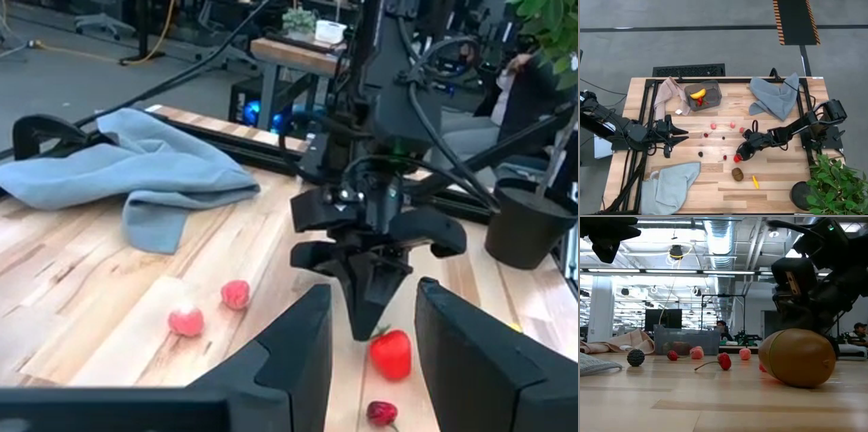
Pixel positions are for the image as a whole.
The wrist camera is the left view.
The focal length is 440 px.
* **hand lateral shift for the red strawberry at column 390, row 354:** right 4 cm
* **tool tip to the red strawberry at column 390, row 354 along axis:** 23 cm
